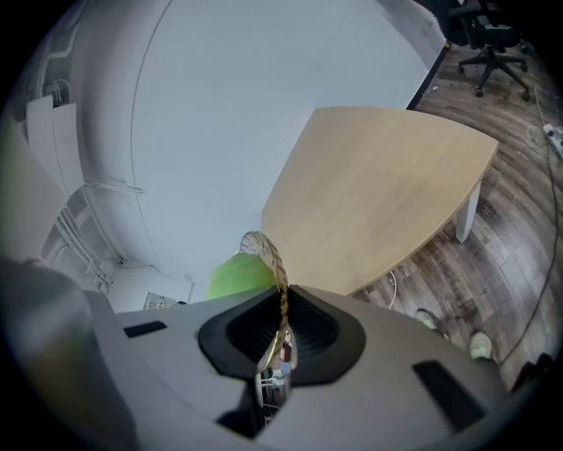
Does the spot at (213,255) lie beyond 100 inches of the camera? Reply YES or NO.
Answer: NO
Of the two, the spot at (215,220) and the spot at (280,226), which one is farther back?
Answer: spot at (215,220)
what is distance of the spot at (245,201) to the camera
Give it in inches. A rough figure will do. Digits only.
Answer: 47
